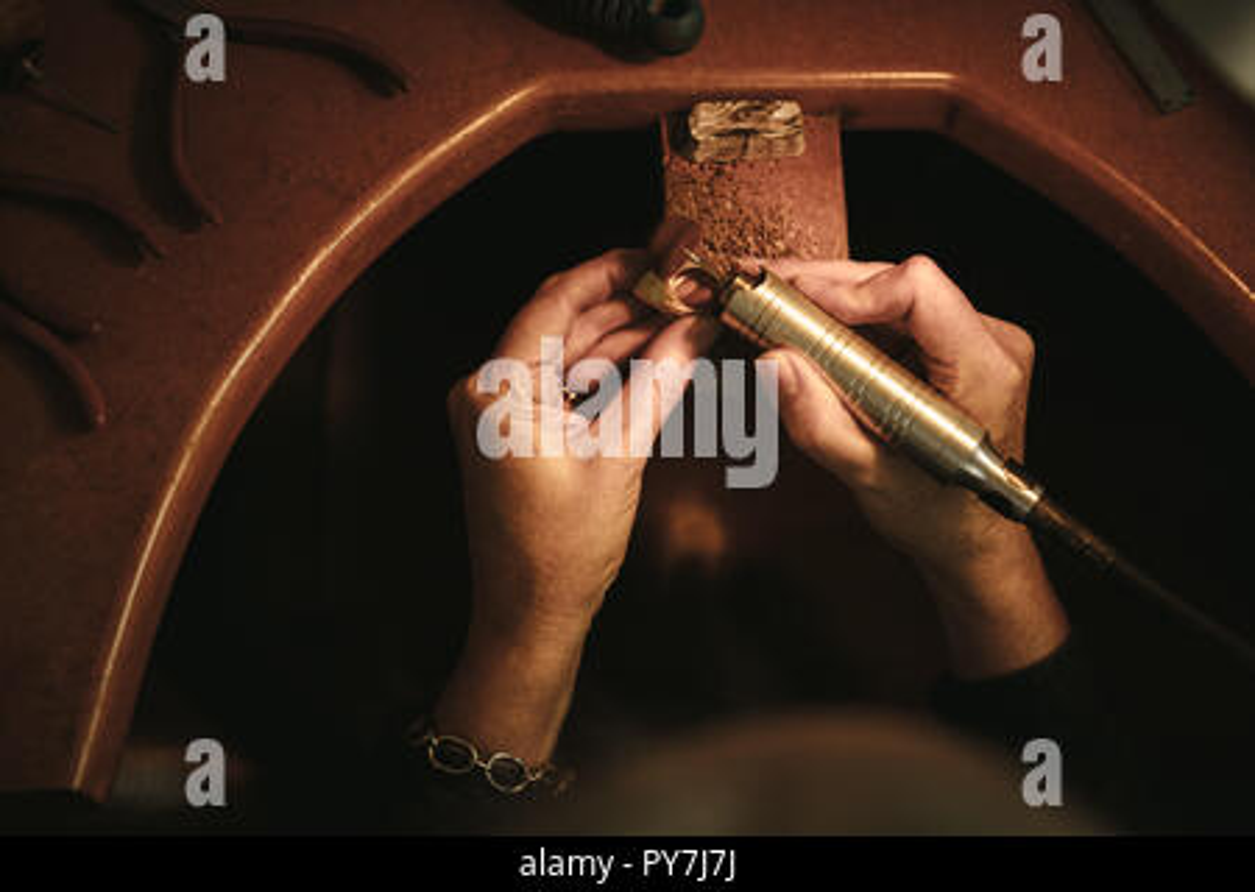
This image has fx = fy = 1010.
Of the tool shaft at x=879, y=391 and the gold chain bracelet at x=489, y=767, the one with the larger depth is the gold chain bracelet.
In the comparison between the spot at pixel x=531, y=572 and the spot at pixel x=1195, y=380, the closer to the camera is the spot at pixel x=531, y=572.
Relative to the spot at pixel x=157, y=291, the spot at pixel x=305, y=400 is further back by 10.4 inches.
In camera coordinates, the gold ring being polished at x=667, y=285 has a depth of 14.8 inches.
